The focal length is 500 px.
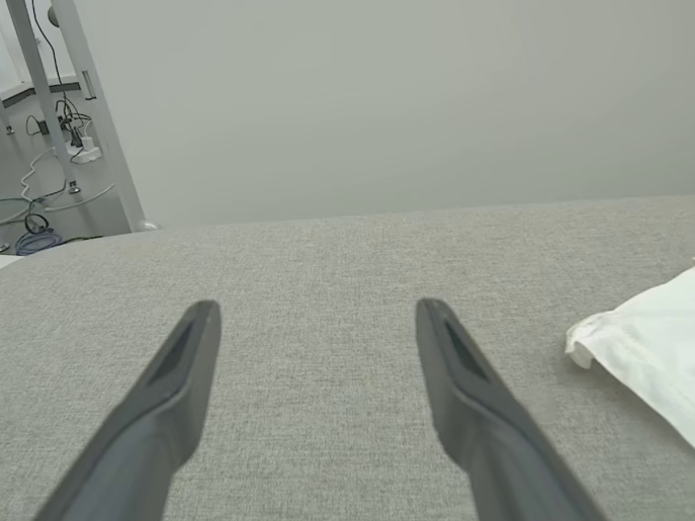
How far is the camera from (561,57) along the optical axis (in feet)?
1.835

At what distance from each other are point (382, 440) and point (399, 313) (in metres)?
0.088

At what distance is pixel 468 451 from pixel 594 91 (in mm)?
599

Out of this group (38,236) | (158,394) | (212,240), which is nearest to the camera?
(158,394)

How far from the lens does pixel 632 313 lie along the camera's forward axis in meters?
0.249

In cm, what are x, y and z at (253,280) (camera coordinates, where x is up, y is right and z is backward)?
(-1.4, -6.4, -32.6)

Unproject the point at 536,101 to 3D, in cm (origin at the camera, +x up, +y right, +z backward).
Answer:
(17.9, 21.1, -58.5)

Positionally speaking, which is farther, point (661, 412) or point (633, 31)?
point (633, 31)

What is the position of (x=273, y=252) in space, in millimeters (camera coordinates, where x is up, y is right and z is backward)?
(6, -55, -362)

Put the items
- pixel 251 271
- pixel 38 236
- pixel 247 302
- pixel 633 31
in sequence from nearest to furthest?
pixel 247 302 → pixel 251 271 → pixel 633 31 → pixel 38 236

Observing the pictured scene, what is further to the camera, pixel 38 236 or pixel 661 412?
pixel 38 236

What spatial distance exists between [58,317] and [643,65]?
2.034ft

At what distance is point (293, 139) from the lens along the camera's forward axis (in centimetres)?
62.1

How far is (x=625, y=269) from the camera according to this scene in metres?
0.308

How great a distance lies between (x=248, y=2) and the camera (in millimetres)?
539

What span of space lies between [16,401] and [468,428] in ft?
0.890

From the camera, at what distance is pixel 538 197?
2.125ft

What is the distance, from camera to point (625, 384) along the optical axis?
21.5cm

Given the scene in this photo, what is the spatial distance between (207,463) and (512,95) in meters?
0.526

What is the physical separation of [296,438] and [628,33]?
0.554 m

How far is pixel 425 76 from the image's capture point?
0.576 metres

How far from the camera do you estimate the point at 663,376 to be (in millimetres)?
213

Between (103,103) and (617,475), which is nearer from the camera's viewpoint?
(617,475)
